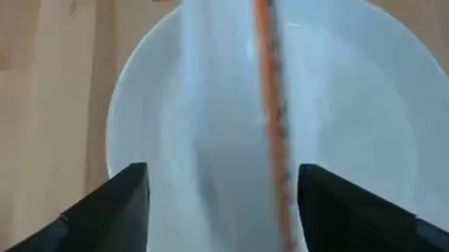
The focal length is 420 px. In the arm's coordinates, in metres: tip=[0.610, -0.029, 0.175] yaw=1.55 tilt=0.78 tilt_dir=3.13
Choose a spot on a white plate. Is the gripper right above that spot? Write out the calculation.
White plate: pixel (379, 123)
Where the gripper would land: (208, 247)
Offset right in the image ≈ 0.117 m
Offset up in the image ≈ 0.079 m
Image right, in the arm's axes = (cos(yaw), sin(yaw)) = (cos(1.55), sin(1.55)) = (0.021, 1.000)
Image up, in the arm's axes = (-sin(yaw), cos(yaw)) = (-1.000, 0.021)
Move = offset right · image right + offset up · image up = 0.117 · (0.021, 1.000) + 0.079 · (-1.000, 0.021) = (-0.077, 0.119) m
Target = tip + move = (0.610, -0.029) + (-0.077, 0.119) = (0.533, 0.090) m
Distance to move = √((-0.077)² + 0.119²) = 0.142 m
Lined up (within 0.02 m)? 0.142 ≥ 0.02, so no
